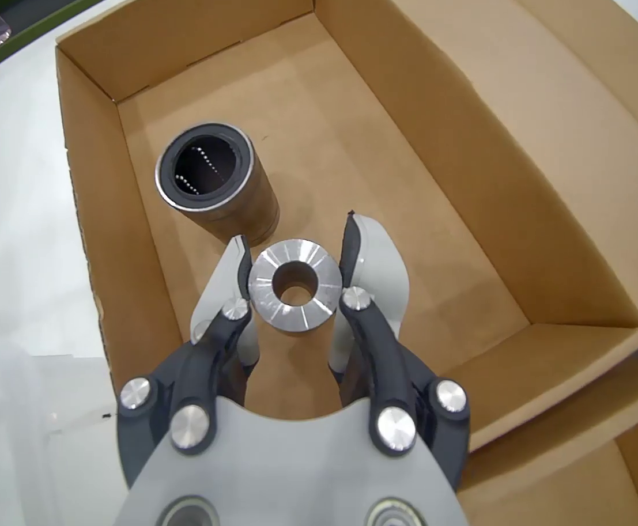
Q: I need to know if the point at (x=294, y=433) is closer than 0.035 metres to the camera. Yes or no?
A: No
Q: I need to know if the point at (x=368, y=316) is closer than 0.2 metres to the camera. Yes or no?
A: Yes
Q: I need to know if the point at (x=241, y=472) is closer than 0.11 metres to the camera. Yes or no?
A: Yes
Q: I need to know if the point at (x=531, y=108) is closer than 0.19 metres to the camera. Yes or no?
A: Yes
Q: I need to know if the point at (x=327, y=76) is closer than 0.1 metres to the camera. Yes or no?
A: No
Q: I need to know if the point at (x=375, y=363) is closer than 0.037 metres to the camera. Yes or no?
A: No
